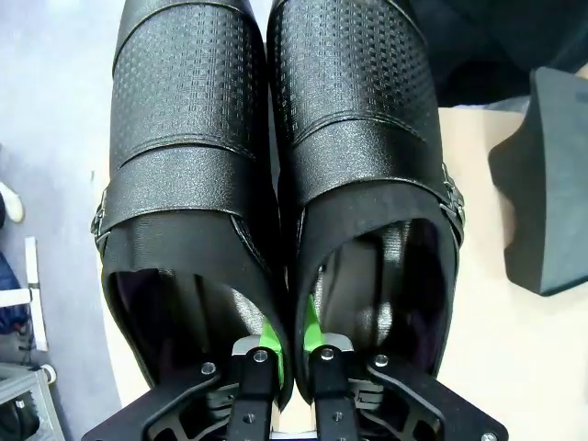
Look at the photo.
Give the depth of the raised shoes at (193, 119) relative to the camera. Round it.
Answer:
11 cm.
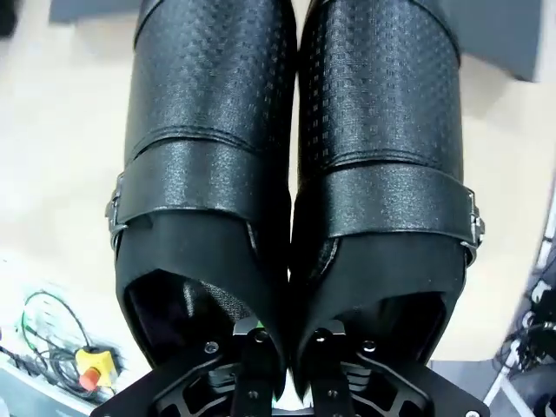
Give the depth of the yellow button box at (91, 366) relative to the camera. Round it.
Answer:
52 cm.
